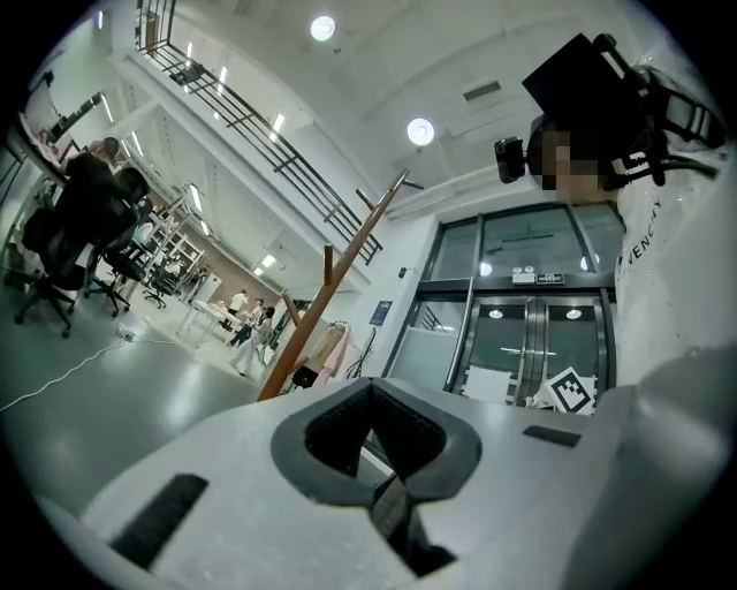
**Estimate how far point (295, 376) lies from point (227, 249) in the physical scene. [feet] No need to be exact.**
Roughly 22 feet

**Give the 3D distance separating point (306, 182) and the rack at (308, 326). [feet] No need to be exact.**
Roughly 13 feet

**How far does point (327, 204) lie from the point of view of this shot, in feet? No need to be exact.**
Roughly 11 feet

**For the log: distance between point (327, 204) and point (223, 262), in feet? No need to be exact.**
Roughly 19 feet

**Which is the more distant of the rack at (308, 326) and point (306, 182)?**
Point (306, 182)

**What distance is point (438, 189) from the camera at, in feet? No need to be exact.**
Roughly 12 feet

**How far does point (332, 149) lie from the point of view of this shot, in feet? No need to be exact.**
Roughly 12 feet

